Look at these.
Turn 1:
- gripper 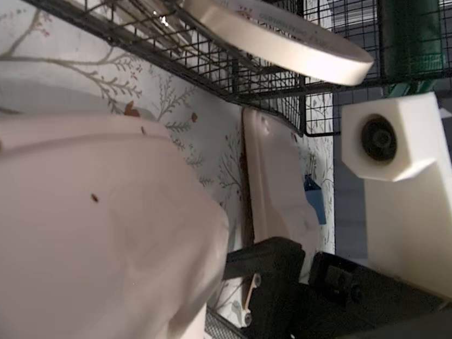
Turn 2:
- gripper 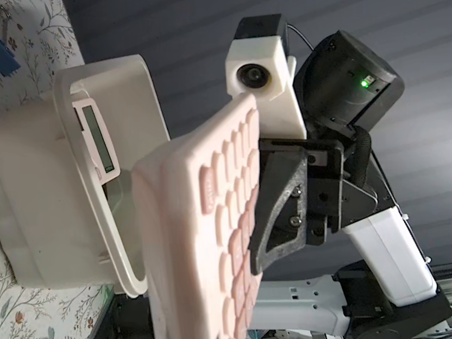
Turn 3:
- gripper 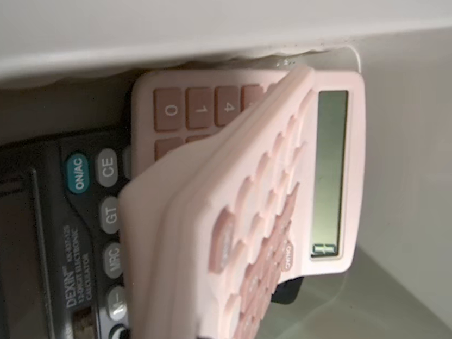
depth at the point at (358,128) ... 8.4 inches
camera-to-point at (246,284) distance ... 4.7 inches
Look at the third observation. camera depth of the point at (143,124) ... 6.1 inches
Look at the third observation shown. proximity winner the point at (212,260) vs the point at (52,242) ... the point at (212,260)
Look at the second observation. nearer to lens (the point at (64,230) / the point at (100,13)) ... the point at (64,230)
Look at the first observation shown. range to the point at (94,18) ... 4.7 inches
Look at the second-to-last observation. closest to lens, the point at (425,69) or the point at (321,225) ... the point at (321,225)
